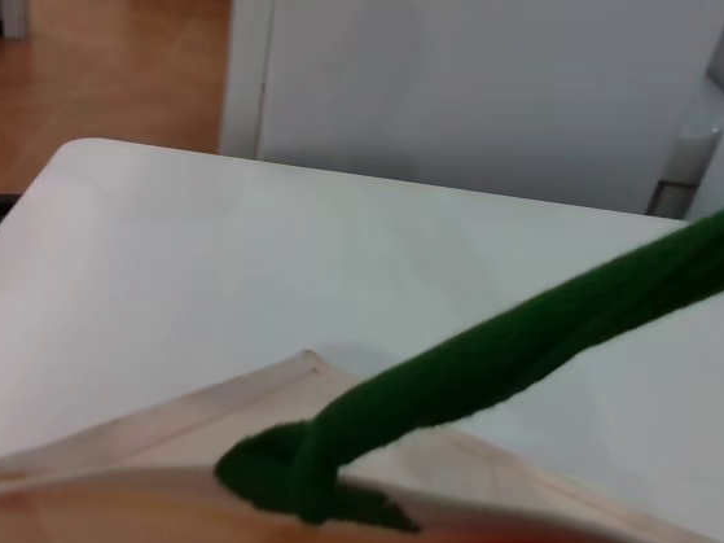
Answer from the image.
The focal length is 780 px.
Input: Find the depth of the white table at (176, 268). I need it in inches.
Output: Approx. 19 inches
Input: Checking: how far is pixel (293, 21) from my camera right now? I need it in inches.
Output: Approx. 25 inches
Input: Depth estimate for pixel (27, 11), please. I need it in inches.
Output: Approx. 92 inches
